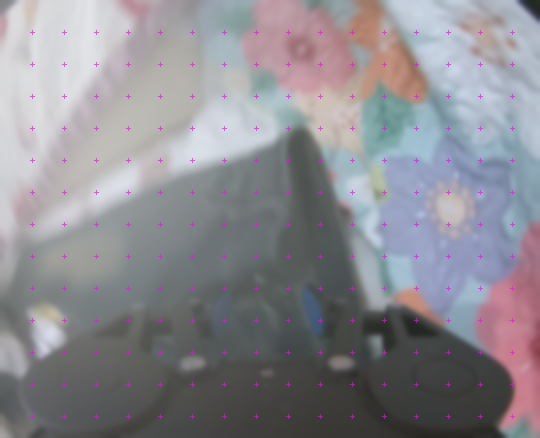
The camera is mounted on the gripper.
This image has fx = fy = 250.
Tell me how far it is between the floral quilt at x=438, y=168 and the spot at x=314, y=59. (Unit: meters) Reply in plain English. About 0.205 meters, straight-line.
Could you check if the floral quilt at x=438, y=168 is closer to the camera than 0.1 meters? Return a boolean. false
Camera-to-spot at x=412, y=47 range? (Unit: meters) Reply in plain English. The spot at x=412, y=47 sits about 0.140 meters away.
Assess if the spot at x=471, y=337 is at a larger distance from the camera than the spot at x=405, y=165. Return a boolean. false
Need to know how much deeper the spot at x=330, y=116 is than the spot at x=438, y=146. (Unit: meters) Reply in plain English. That's about 0.112 meters.
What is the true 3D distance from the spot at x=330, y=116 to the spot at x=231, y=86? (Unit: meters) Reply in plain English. The distance is about 0.150 meters.
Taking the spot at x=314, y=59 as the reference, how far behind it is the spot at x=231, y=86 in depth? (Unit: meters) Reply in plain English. It's 0.057 meters farther away.
